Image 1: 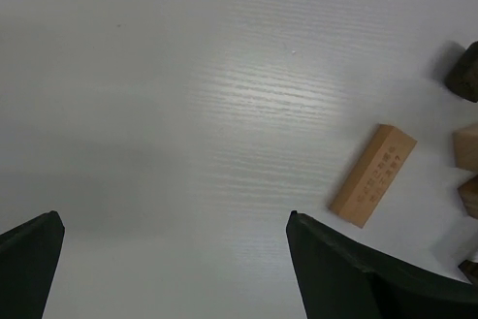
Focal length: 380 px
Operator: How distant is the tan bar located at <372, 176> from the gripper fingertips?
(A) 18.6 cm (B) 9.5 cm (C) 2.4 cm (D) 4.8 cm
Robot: A
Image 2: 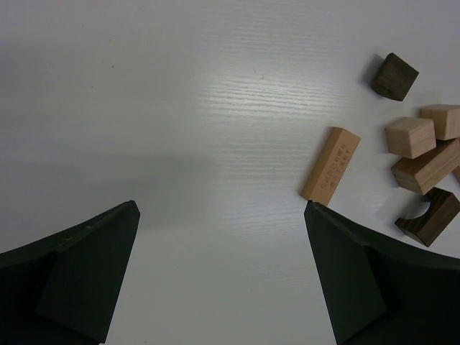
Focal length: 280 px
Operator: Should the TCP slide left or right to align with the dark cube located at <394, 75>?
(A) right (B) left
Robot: A
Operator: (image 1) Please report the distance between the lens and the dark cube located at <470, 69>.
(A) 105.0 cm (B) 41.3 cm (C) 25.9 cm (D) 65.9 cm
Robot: C
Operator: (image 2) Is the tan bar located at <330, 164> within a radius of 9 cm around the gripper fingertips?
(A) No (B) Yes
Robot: A
